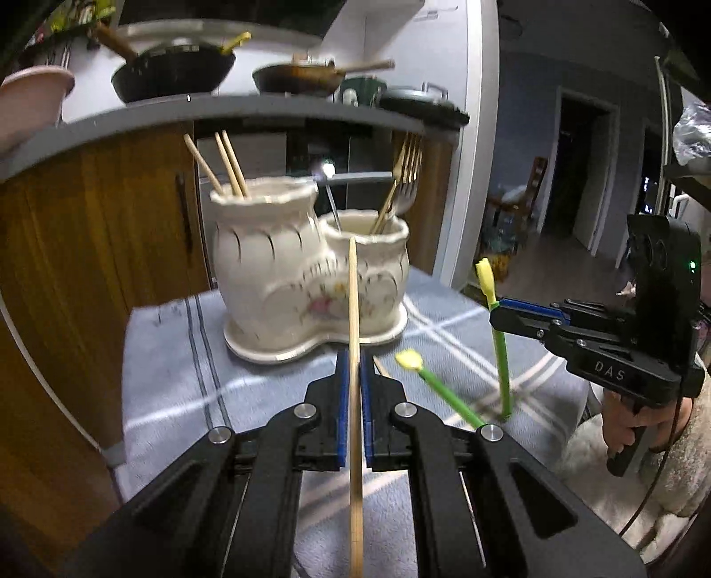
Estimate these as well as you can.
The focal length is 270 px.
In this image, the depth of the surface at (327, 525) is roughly 12.3 cm.
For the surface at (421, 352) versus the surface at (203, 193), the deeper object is the surface at (203, 193).
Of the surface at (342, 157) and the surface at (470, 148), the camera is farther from the surface at (470, 148).
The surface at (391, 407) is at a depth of 8.3 cm.
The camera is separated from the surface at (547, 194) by 261.9 cm.
